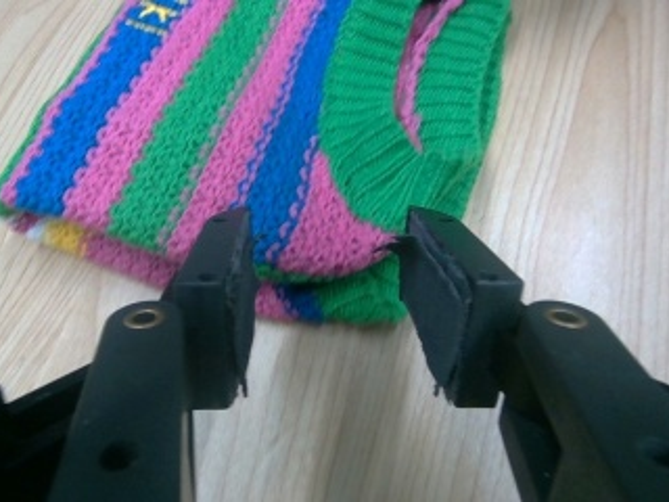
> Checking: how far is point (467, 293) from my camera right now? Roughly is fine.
Its depth is about 3 inches.
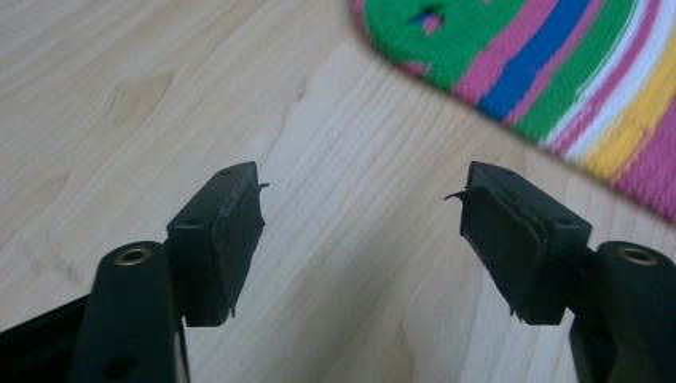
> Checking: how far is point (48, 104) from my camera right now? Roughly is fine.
Its depth is about 7 inches.
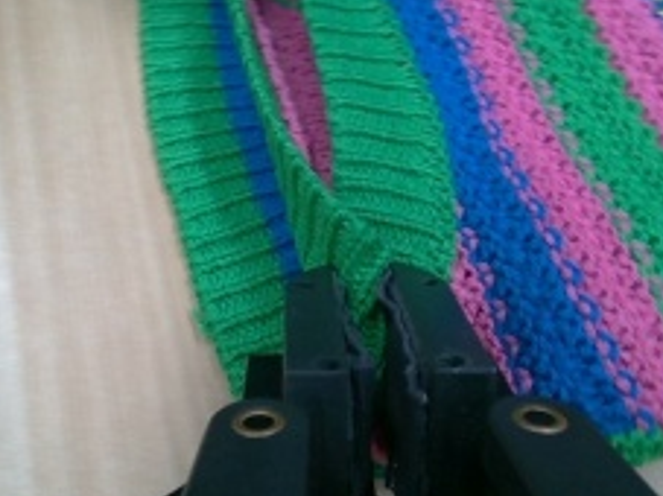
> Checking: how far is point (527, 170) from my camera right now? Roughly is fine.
Its depth is about 4 inches.
